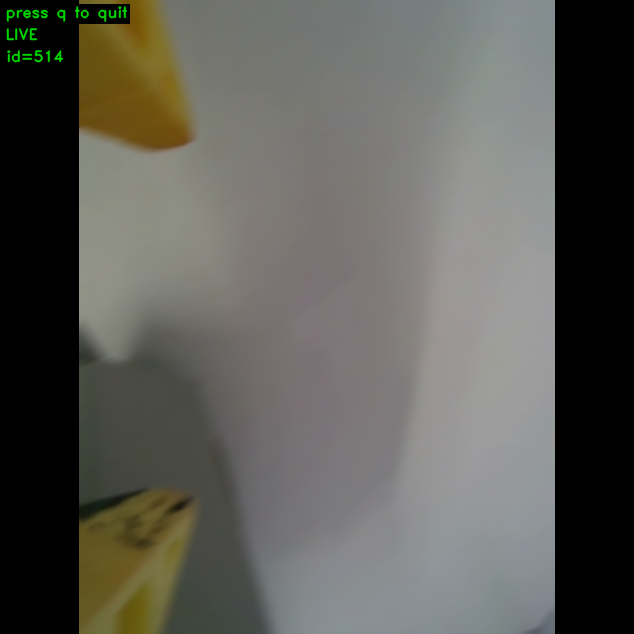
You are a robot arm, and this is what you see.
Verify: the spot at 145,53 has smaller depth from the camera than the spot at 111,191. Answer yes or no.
Yes
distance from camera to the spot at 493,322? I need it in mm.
About 217 mm
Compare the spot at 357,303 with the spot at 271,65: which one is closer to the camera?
The spot at 271,65
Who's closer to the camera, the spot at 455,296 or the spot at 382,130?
The spot at 382,130
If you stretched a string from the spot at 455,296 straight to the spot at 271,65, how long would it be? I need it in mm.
About 135 mm
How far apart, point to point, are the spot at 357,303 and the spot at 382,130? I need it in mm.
About 77 mm
